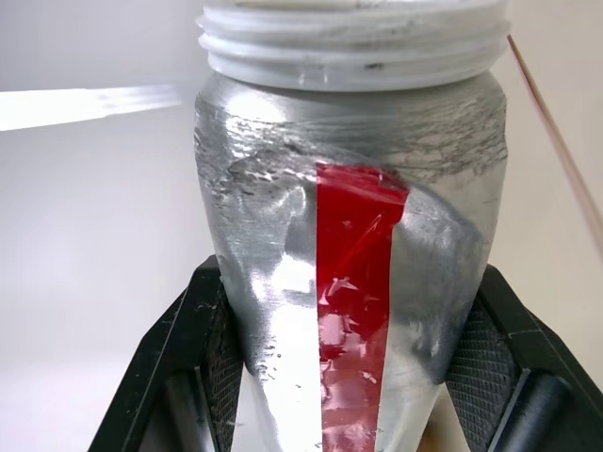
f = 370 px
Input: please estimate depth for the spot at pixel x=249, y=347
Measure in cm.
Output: The spot at pixel x=249, y=347 sits about 7.4 cm away.
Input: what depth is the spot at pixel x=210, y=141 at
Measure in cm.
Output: 6.0 cm, roughly.
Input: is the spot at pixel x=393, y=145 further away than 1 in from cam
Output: yes
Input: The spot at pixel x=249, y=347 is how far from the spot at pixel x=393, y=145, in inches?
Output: Approximately 1.9 in.
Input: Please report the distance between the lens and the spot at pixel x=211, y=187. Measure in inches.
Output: Somewhere near 2.4 in.
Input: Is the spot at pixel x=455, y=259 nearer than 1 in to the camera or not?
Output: no
